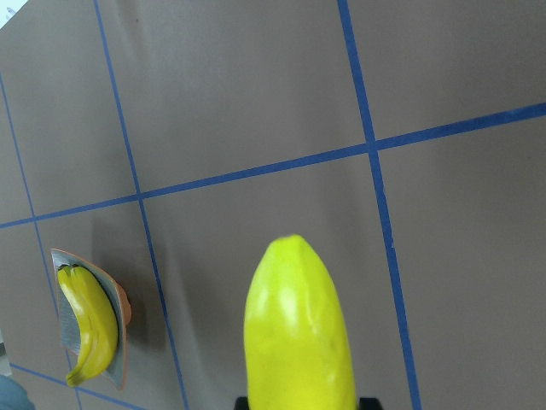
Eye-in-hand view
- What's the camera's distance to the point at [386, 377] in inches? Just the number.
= 17.1
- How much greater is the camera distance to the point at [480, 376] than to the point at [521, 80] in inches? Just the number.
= 2.4
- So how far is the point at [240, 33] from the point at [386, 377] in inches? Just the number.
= 16.9
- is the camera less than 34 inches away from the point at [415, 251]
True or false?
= true
